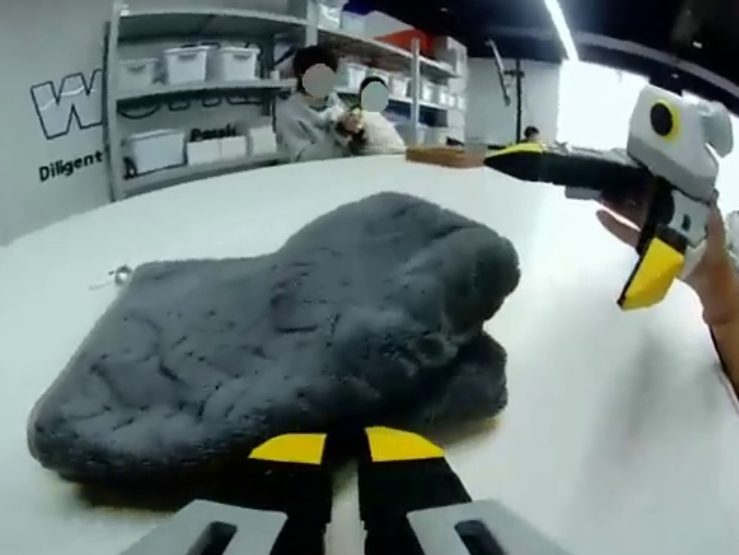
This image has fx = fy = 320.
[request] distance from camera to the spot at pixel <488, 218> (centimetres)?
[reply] 48.0
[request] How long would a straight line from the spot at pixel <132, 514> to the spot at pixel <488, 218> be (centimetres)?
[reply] 53.1
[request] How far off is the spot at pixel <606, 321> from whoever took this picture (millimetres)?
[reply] 222
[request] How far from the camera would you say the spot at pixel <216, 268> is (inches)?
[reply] 9.1
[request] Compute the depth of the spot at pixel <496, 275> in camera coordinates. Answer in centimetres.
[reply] 13.6
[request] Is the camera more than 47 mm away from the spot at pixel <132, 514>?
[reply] yep
